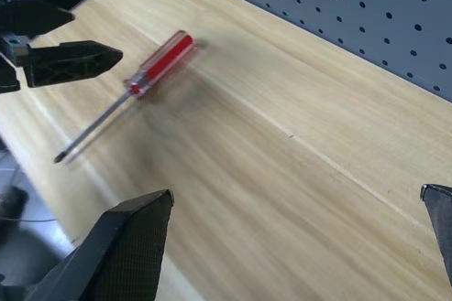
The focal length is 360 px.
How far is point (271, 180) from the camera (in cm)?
28.3
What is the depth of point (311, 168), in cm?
28.1
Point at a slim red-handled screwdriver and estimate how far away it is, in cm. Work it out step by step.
Position in the image: (180, 45)
Opposite edges: (57, 162), (189, 36)
Span in pixels = √((189 − 57)² + (162 − 36)²) = 182 px
Real span ≈ 17.8 cm
Distance = focal length × real span / span in pixels = 360 × 17.8 / 182 = 35.2 cm
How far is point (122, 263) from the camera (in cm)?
7.3
